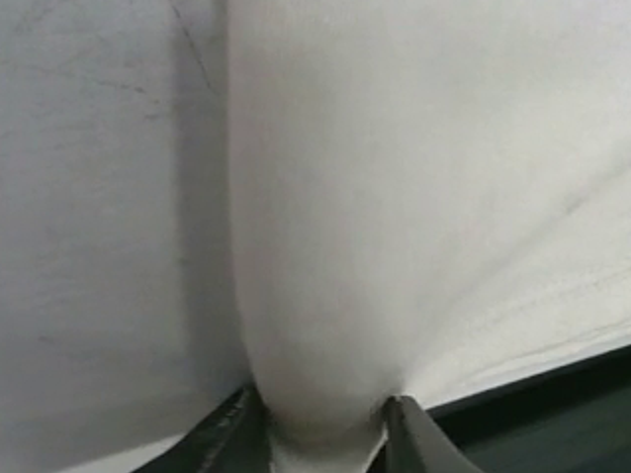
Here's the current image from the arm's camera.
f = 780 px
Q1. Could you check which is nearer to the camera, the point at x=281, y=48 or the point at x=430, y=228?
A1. point at x=281, y=48

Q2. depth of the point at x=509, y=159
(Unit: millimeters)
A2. 128

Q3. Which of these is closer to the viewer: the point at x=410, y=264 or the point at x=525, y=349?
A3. point at x=410, y=264

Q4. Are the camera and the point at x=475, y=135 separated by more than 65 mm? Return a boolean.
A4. true

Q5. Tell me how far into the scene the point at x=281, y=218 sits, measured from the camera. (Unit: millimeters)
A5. 116

